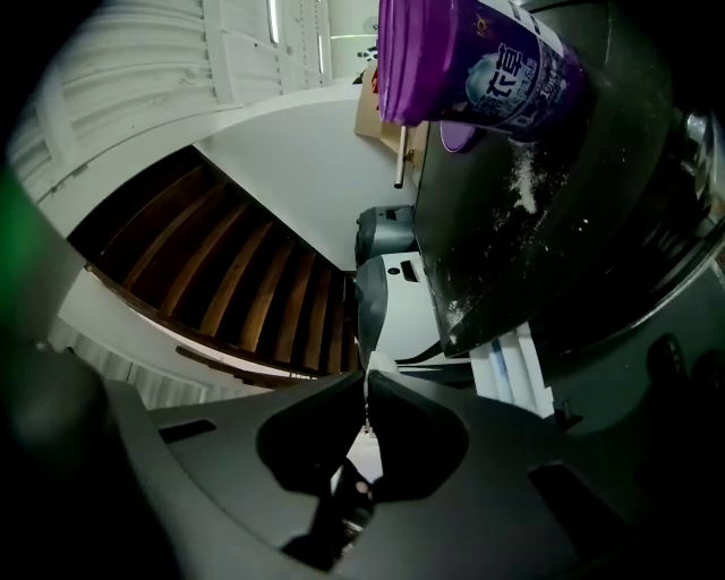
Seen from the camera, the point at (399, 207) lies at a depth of 1.262 m.
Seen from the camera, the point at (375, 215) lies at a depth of 1.199 m.
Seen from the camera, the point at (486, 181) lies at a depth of 0.209 m.
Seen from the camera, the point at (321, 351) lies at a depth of 1.446 m.
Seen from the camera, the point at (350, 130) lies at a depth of 1.005 m.
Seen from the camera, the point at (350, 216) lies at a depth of 1.568 m.
